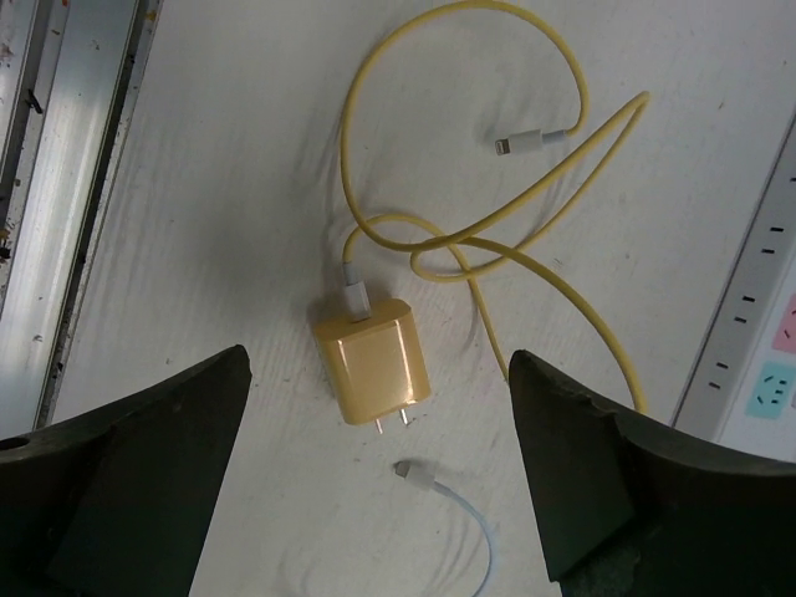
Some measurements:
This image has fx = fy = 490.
In a horizontally flipped copy of this photo, which side would the yellow plug be on compared with the white power strip, right or left?
A. left
B. right
-> B
Which side of the white power strip would you tap to send it away from the middle of the picture, left or right?
A. right
B. left
-> B
